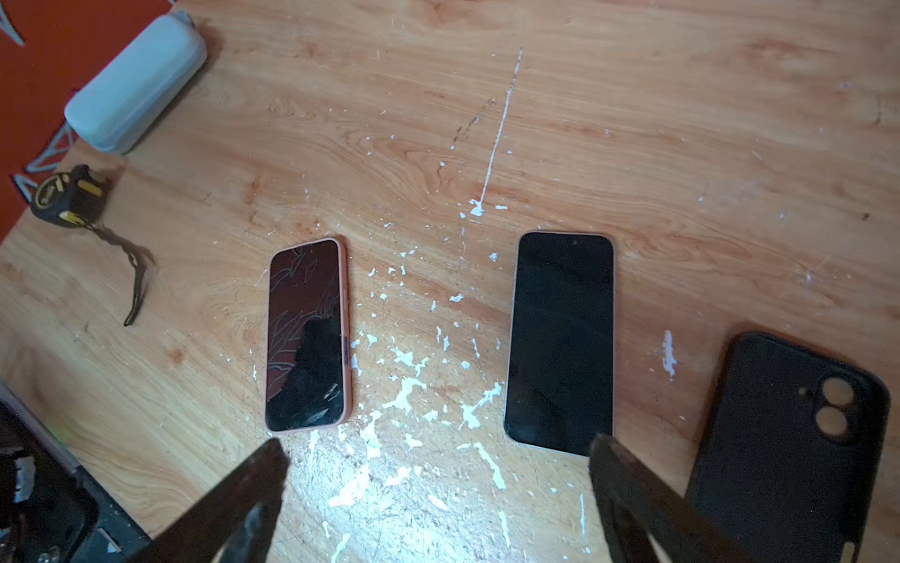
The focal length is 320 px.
Does the phone measure less than 100 mm from side to side?
(A) Yes
(B) No
Answer: (A) Yes
How far is it from the case near (788,437) over to the phone near (559,340)?
(A) 68 mm
(B) 138 mm
(C) 281 mm
(D) 570 mm
Answer: (B) 138 mm
